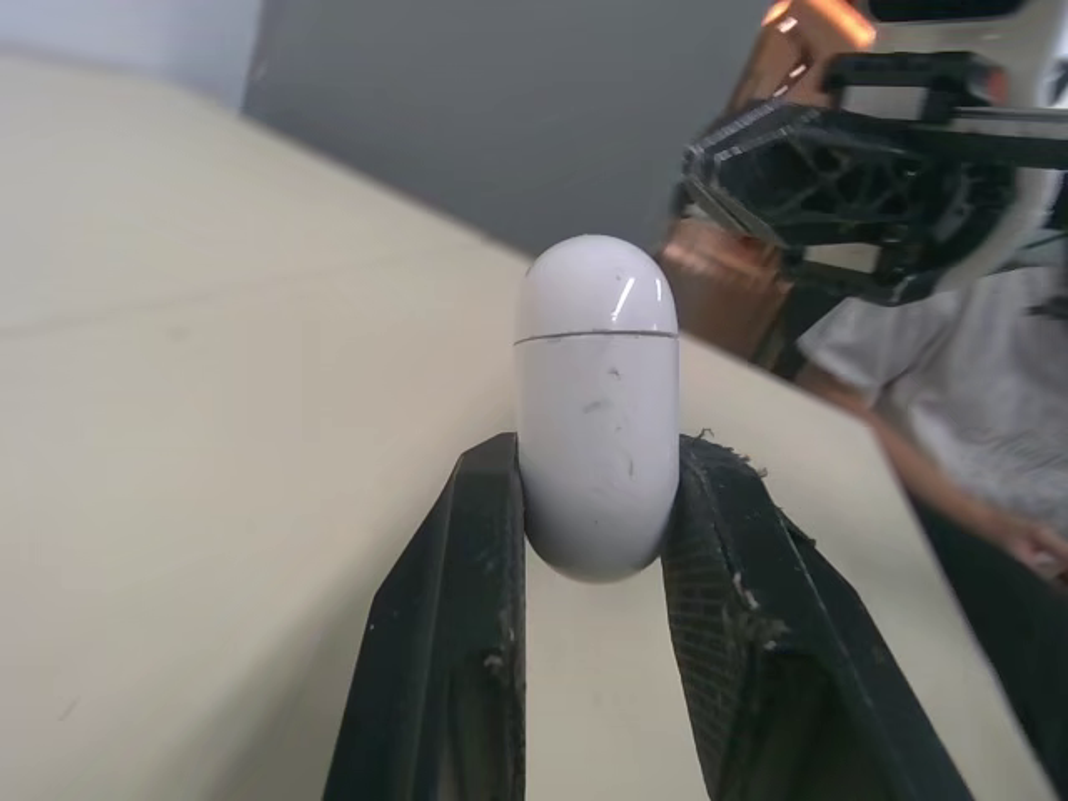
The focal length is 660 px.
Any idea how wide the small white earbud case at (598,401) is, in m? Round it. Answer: 0.02
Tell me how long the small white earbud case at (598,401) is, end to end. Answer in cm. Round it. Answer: 4
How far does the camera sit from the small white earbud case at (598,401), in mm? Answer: 76
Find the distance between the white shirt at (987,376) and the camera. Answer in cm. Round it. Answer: 93
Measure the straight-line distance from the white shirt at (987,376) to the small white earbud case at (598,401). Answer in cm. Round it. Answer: 107
